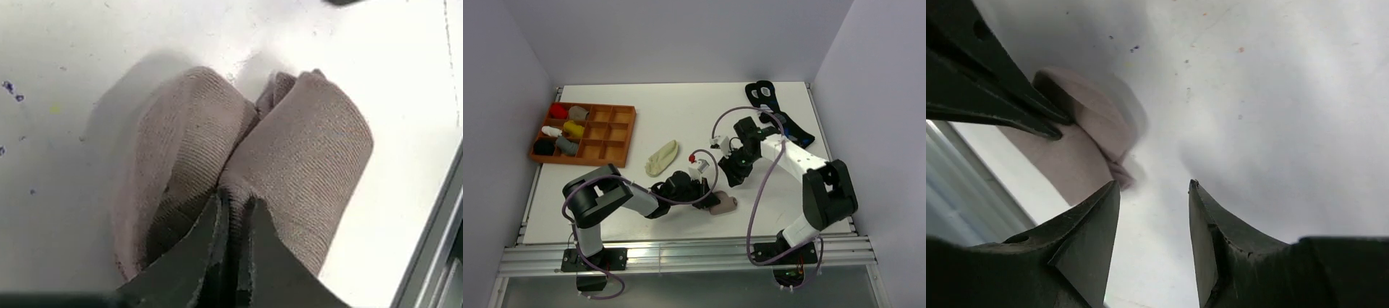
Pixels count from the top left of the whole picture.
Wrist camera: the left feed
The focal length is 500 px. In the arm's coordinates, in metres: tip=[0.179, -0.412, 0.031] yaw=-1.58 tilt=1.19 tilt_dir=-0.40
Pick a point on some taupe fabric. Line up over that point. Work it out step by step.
Taupe fabric: at (295, 151)
Going straight down, the gripper lands at: (194, 208)
Offset right in the picture: about 0.014 m
Offset up in the picture: about 0.017 m
Picture right, in the arm's axes = (cos(yaw), sin(yaw)) = (cos(-1.58), sin(-1.58)) = (-0.009, -1.000)
Picture up, in the arm's axes = (-sin(yaw), cos(yaw)) = (1.000, -0.009)
Move = offset right * picture right + offset up * picture up = 0.014 * (-0.009, -1.000) + 0.017 * (1.000, -0.009) = (0.017, -0.014) m
Goal = tip + move = (0.179, -0.412) + (0.017, -0.014) = (0.196, -0.426) m
Distance to move = sqrt(0.017^2 + (-0.014)^2) = 0.022 m
Already lined up (within 0.02 m)? 0.022 >= 0.02, so no
